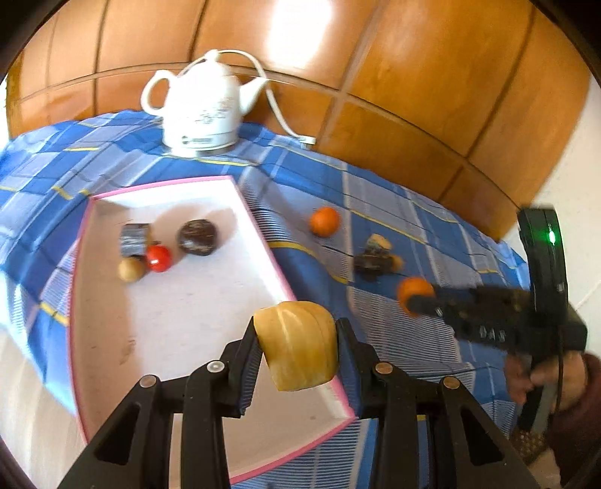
Is the yellow ribbed fruit at (299, 346) farther from the camera than the white tray at (234, 251)? (yes/no) Answer: No
Which of the point at (277, 333) and the point at (322, 66) is the camera farther from? Answer: The point at (322, 66)
Depth-wise, the point at (283, 93) or the point at (489, 223): which comes first? Answer: The point at (283, 93)
How far does the camera sit from the point at (251, 241)? Roughly is fine. Answer: 0.23 m
